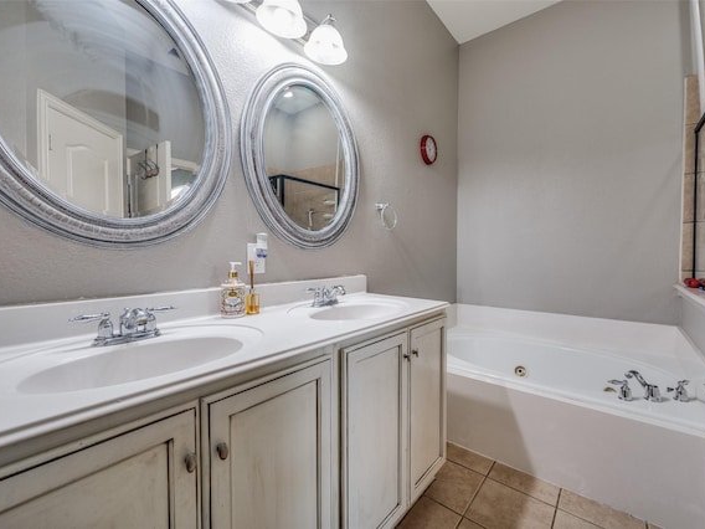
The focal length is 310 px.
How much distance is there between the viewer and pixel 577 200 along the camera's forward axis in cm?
208

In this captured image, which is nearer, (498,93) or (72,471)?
(72,471)

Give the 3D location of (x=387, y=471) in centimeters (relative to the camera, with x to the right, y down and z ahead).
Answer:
(13, 73, 107)

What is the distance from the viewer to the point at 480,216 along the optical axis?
251cm

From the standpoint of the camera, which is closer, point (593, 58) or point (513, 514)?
point (513, 514)

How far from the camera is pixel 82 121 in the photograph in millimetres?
874

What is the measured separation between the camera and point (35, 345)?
761mm

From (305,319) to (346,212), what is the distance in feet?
2.42

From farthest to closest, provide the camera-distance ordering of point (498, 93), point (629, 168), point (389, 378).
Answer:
1. point (498, 93)
2. point (629, 168)
3. point (389, 378)

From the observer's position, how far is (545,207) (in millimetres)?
2208

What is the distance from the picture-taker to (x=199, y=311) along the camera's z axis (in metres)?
1.05

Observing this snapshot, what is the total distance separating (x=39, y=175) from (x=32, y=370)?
480mm

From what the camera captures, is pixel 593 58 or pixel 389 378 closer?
pixel 389 378

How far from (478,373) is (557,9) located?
258 cm

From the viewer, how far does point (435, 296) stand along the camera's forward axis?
2347mm

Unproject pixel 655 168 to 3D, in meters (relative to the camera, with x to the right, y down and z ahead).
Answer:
(1.87, -0.59, 1.81)

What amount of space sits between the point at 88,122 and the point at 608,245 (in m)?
2.68

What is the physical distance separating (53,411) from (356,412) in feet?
2.31

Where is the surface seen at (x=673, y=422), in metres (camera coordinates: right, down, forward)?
(1.29, 0.64, 1.18)

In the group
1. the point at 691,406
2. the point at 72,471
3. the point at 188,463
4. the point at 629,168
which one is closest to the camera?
the point at 72,471

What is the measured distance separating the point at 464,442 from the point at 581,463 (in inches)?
21.4

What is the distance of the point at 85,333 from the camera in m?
0.84

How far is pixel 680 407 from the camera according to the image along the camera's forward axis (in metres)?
1.26
